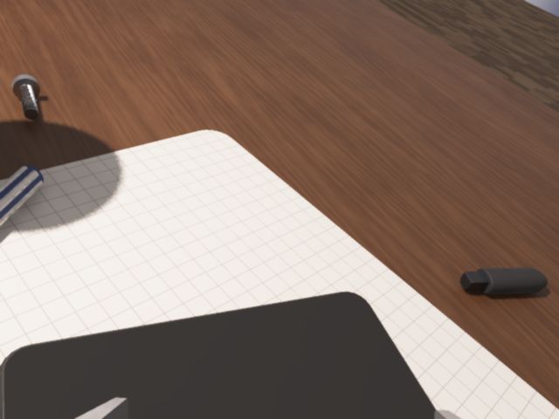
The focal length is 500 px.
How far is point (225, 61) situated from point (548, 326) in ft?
1.024

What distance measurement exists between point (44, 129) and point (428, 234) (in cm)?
23.8

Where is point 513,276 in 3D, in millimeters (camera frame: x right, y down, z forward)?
(129, 37, 275)

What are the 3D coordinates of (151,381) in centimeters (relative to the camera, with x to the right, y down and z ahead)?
(-4.6, 6.2, 18.0)

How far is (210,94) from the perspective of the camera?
1.229ft

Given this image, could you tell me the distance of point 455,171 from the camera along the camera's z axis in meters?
0.376

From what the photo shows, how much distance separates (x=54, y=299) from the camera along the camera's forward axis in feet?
0.673

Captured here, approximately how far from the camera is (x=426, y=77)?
20.36 inches

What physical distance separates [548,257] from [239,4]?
0.405 metres

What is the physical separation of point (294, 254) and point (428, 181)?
0.469ft

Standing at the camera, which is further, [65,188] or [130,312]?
[65,188]

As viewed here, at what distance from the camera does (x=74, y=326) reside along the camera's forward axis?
0.198 metres

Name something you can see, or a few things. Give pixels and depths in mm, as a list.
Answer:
- plug (504, 280): 271 mm
- bolt (27, 94): 296 mm
- phone (224, 367): 191 mm

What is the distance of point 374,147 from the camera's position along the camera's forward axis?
37.4 cm

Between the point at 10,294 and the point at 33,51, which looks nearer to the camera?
the point at 10,294

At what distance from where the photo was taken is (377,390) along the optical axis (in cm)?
20.0

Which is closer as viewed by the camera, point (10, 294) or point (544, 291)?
point (10, 294)

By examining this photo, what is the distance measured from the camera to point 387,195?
1.078ft
